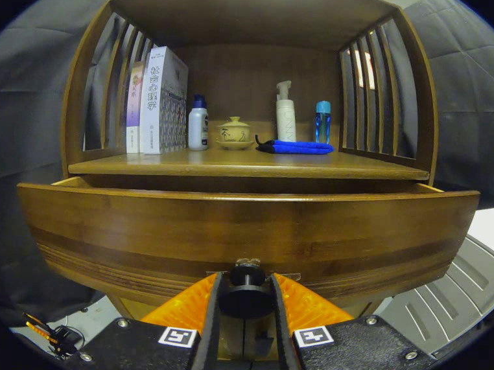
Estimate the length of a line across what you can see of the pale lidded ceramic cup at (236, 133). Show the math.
Physical span ≈ 6.7 cm
Opposite edges: (218, 133), (250, 133)
Span in the image = 250 - 218 = 32 px
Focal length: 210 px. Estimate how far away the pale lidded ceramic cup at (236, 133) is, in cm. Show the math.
Depth = focal length · physical span / span in the image = 210 · 6.7 / 32 = 44.0 cm
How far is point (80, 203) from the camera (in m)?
0.14
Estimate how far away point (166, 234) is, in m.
0.14
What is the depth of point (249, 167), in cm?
23.1
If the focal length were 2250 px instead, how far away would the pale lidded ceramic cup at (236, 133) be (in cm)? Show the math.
Depth = focal length · physical span / span in the image = 2250 · 6.7 / 32 = 471.1 cm
